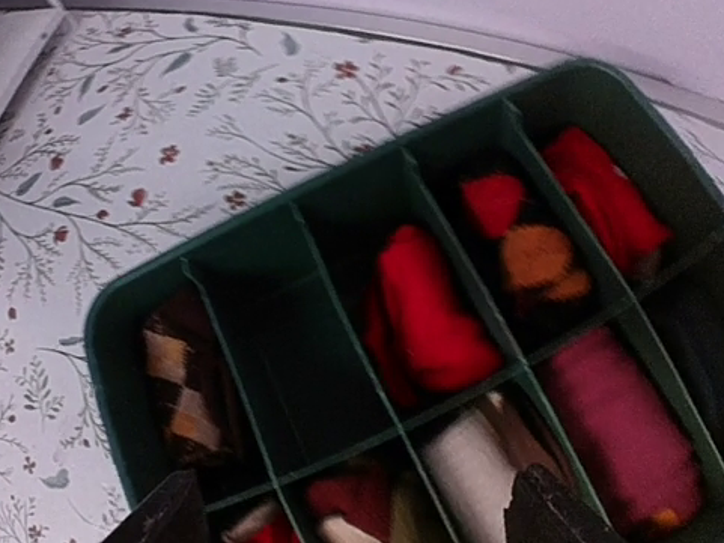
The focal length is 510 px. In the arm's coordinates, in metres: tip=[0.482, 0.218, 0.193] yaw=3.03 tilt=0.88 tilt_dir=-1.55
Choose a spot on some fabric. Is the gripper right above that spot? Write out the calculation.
Fabric: at (629, 445)
Where the gripper would land: (402, 472)
Error right in the image: about 0.102 m
Error up in the image: about 0.000 m
Image right, in the arm's axes = (cos(yaw), sin(yaw)) = (cos(3.03), sin(3.03)) = (-0.994, 0.111)
Image up, in the arm's axes = (-sin(yaw), cos(yaw)) = (-0.111, -0.994)
Move = error right * image right + error up * image up = 0.102 * (-0.994, 0.111) + 0.000 * (-0.111, -0.994) = (-0.101, 0.011) m
New position = tip + move = (0.482, 0.218) + (-0.101, 0.011) = (0.381, 0.229) m
Distance to move = sqrt((-0.101)^2 + 0.011^2) = 0.102 m
Lined up (within 0.02 m)? 0.102 >= 0.02, so no
